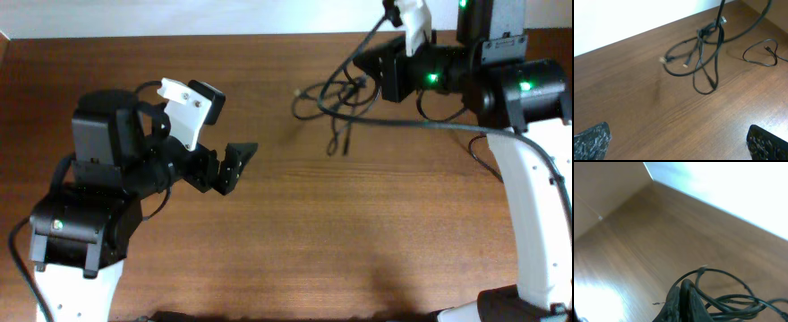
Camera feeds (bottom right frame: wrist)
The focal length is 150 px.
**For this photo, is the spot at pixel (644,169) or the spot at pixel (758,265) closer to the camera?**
The spot at pixel (758,265)

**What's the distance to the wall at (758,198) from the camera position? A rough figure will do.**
482 millimeters

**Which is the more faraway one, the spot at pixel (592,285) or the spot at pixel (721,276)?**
The spot at pixel (592,285)

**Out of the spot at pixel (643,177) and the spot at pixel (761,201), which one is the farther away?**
The spot at pixel (643,177)

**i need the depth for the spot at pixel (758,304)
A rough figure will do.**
410 millimeters

